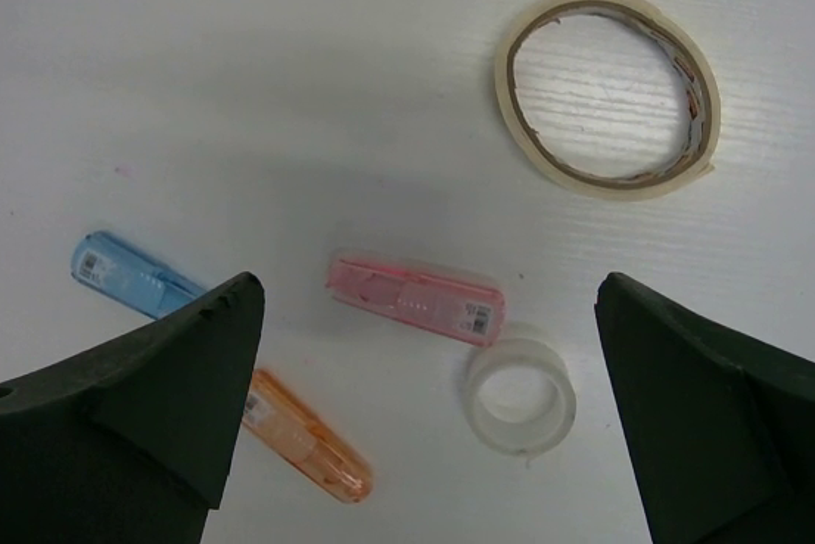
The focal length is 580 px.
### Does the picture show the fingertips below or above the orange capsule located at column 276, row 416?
Above.

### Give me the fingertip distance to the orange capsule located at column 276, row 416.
17.1 centimetres.

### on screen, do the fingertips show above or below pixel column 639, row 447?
Above.

